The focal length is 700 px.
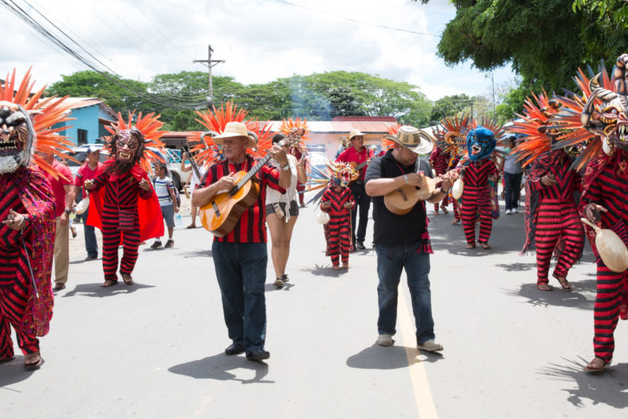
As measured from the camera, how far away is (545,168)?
861 cm

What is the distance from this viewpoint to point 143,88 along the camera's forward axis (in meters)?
68.4

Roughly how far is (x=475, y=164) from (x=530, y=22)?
12.4ft

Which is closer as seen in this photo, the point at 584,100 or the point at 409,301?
the point at 584,100

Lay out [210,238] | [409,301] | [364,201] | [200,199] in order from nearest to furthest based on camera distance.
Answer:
1. [200,199]
2. [409,301]
3. [364,201]
4. [210,238]

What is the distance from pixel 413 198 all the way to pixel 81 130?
3850cm

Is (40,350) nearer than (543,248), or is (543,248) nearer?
(40,350)

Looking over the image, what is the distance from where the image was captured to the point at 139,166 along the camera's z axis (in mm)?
9596

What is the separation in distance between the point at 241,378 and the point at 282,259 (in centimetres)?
410

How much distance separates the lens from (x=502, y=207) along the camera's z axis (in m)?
23.3

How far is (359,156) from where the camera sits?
36.9 ft

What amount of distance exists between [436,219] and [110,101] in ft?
164

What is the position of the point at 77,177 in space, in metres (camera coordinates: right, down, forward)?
(-3.75, -0.51, 11.18)

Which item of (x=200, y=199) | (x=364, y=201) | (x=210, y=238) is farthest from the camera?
(x=210, y=238)

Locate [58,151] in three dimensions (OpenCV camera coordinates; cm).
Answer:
(-230, -52, 636)

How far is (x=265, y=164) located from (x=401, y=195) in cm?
118

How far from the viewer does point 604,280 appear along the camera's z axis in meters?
5.28

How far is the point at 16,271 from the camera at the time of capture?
5596mm

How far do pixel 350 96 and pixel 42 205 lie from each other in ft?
248

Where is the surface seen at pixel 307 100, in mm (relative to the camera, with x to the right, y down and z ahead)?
(-713, -12221, 78725)

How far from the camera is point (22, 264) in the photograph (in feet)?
18.4

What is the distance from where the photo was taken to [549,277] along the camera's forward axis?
977 cm
